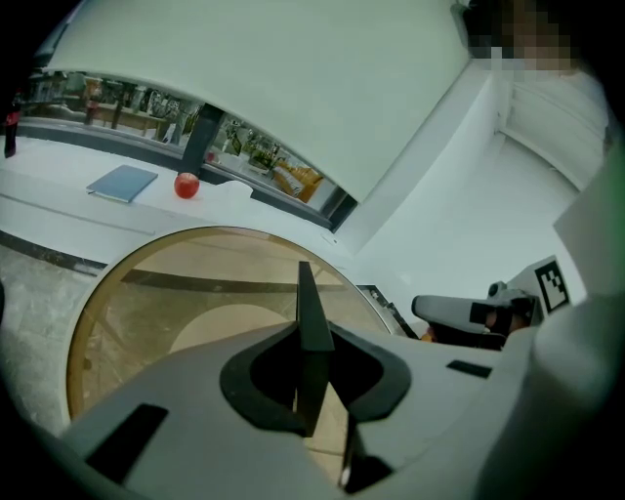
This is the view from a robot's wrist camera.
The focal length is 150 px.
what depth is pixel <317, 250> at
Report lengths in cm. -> 68.8cm
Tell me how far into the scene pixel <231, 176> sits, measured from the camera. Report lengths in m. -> 0.600m
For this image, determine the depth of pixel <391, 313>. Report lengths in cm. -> 155.2cm
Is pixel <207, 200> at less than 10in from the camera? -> no
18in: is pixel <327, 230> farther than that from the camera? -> yes
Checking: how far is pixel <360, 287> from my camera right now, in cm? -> 147.7cm
